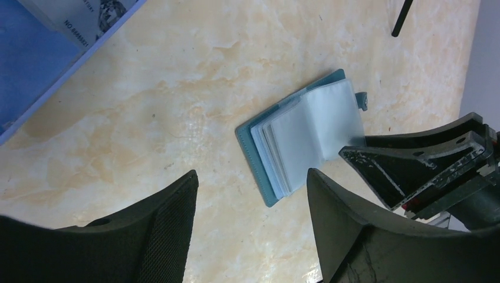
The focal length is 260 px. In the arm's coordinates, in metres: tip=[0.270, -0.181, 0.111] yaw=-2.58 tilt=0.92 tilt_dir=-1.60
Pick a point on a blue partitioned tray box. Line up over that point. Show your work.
Blue partitioned tray box: pixel (42, 57)
Going straight down, the gripper lands at: (190, 150)
Error right in the picture ≈ -0.096 m
Error up in the picture ≈ 0.070 m
Picture right, in the arm's axes = (cos(yaw), sin(yaw)) = (cos(-2.58), sin(-2.58)) = (-0.846, -0.533)
Picture up, in the arm's axes = (-sin(yaw), cos(yaw)) = (0.533, -0.846)
Move = error right · picture right + error up · picture up = -0.096 · (-0.846, -0.533) + 0.070 · (0.533, -0.846) = (0.119, -0.008) m
Goal = tip + move = (0.270, -0.181) + (0.119, -0.008) = (0.389, -0.189) m
Length of the move = √(0.119² + (-0.008)²) = 0.119 m
Lined up to begin with (within 0.02 m)? 0.119 ≥ 0.02, so no
